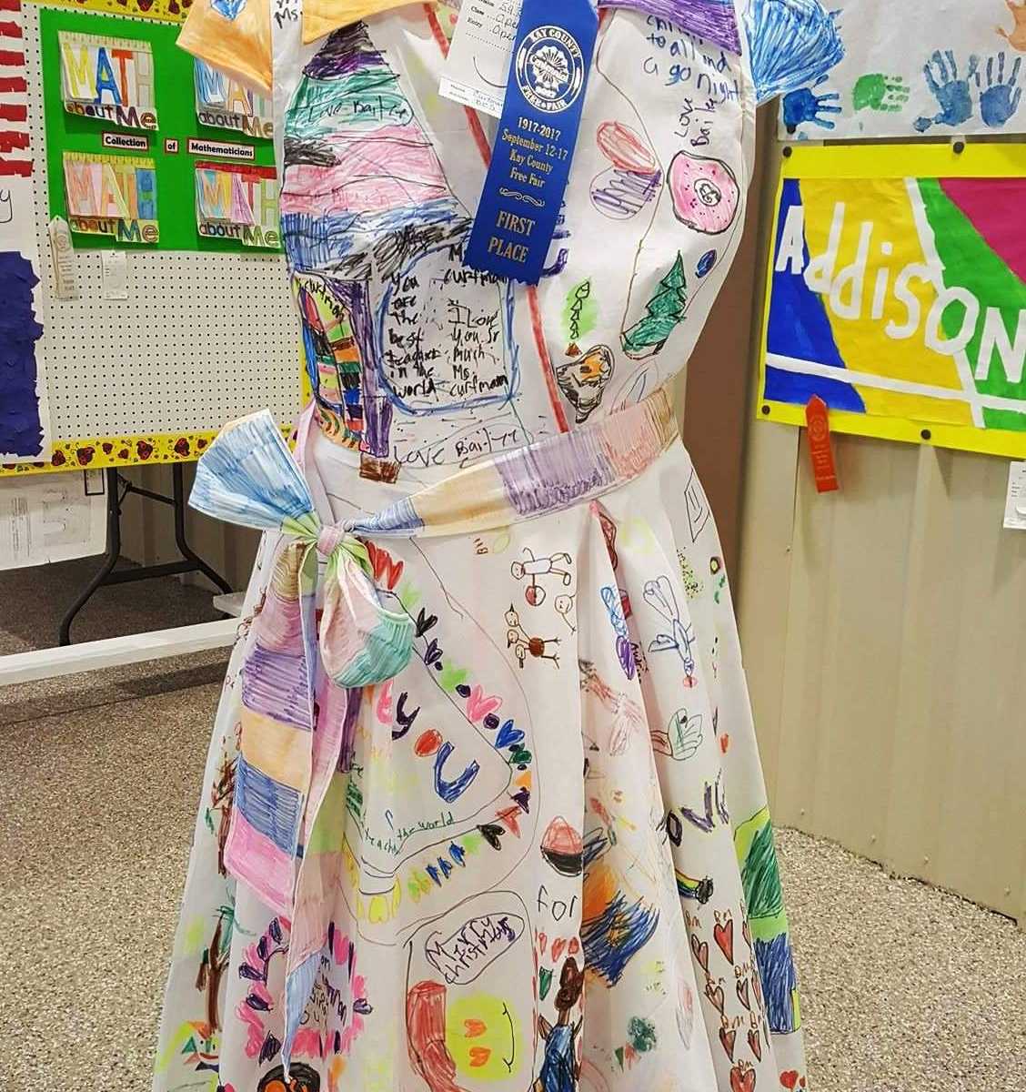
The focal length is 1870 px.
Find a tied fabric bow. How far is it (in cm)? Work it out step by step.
Position in the image: (294, 651)
Endpoints: (267, 410), (289, 913)
Span in pixels = sqrt((289 - 267)**2 + (913 - 410)**2) = 503 px
True span ~ 36.0 cm
Distance from the camera = focal length * true span / span in pixels = 1870 * 36.0 / 503 = 133.8 cm
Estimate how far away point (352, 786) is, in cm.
134.7
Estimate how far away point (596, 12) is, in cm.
126.5
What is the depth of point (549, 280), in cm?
127.1
